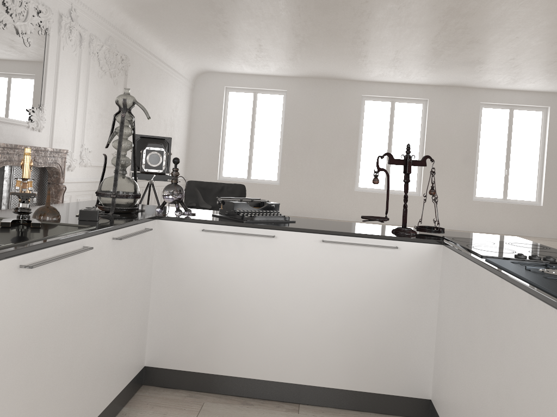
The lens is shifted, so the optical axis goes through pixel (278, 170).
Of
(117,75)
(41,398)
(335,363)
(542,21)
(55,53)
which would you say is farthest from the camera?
(117,75)

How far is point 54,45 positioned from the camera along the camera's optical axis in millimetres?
6585

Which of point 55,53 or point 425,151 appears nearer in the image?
point 55,53

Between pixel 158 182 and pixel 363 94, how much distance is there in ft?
19.5

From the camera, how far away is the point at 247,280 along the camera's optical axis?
8.04ft

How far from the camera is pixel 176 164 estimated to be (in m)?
2.59

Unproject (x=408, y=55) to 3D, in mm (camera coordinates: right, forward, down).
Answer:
(2706, 10031, -2403)

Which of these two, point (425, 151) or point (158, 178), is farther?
point (425, 151)

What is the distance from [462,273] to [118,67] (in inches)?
309

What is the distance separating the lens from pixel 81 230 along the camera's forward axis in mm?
1790

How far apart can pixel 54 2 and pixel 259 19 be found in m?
3.33

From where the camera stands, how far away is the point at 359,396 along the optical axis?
2.40 metres

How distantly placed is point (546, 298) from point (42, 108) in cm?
649

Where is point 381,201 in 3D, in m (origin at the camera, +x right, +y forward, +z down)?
(2.79, 13.01, 0.84)

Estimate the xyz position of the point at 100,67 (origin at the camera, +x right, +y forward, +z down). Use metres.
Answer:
(-2.94, 7.96, -1.70)

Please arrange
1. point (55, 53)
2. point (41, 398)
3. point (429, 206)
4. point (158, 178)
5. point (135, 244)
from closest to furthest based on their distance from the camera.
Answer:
point (41, 398), point (135, 244), point (158, 178), point (55, 53), point (429, 206)

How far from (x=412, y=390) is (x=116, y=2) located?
24.7 feet

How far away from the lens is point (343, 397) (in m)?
2.41

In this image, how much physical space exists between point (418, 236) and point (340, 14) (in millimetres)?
6128

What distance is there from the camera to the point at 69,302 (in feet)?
5.47

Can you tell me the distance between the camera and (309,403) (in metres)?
2.42

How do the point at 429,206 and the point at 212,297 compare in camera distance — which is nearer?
the point at 212,297

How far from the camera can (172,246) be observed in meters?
2.49
